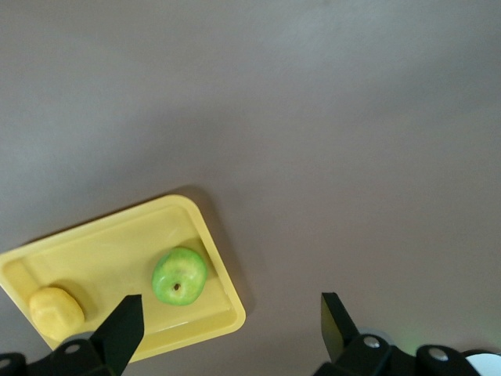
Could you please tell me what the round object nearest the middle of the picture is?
It is a green apple.
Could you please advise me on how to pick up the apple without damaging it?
Grip it gently around its sides so that it doesn't bruise.
How much should the end effector move right or left, up or down, and forward or back to get to the potato at column 55, row 312?
left by 28.7 cm, down by 16.1 cm and forward by 27.9 cm
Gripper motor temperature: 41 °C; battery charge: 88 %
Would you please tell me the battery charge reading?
88 %
In this picture, the apple at column 181, row 276 is left of the gripper or right?
left
What distance is the tray at column 102, row 236 from the camera at?
45.9 cm
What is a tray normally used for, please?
Holding or carrying items
The tray at column 102, row 236: left or right of the hand?
left
